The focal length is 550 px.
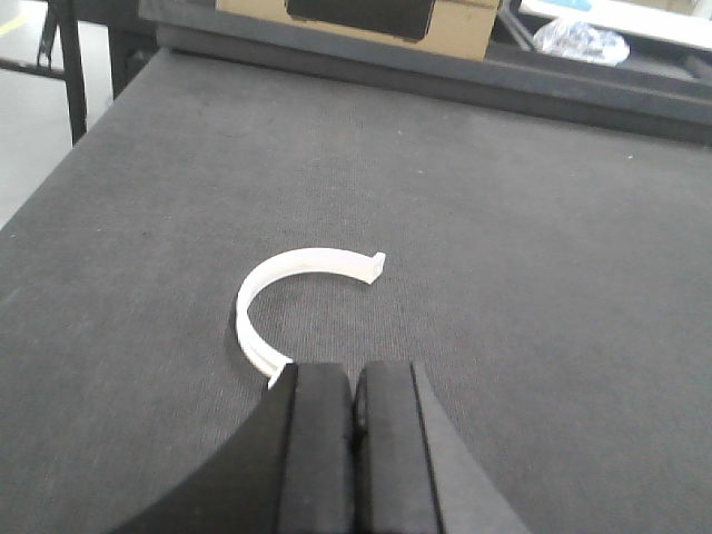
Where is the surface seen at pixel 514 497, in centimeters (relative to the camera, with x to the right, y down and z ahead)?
(12.1, 18.1, 38.8)

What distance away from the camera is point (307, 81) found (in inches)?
37.30

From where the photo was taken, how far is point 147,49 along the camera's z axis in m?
1.44

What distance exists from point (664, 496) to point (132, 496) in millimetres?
377

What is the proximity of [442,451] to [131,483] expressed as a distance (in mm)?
328

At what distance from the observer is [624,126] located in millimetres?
1010

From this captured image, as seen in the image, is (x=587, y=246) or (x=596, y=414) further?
(x=587, y=246)

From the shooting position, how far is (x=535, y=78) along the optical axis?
96.1 centimetres

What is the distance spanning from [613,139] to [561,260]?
0.45 meters

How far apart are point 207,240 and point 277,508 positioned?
0.51 m

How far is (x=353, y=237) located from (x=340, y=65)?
1.521 ft

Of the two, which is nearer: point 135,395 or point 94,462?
point 94,462

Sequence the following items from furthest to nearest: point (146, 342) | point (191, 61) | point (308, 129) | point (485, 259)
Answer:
1. point (191, 61)
2. point (308, 129)
3. point (485, 259)
4. point (146, 342)

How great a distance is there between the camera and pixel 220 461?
8.2 cm

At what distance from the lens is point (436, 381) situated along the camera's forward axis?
46.1 centimetres

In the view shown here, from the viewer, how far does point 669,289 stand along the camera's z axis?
0.64 meters

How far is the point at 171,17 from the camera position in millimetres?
912

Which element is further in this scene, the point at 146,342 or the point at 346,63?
the point at 346,63

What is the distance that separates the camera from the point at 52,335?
1.425ft

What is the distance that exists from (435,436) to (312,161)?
2.151 feet

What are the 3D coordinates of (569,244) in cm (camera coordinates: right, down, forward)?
(27.8, 0.4, 67.8)

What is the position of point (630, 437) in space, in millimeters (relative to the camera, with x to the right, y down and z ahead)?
(234, 161, 451)

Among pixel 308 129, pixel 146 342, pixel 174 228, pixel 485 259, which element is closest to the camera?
pixel 146 342
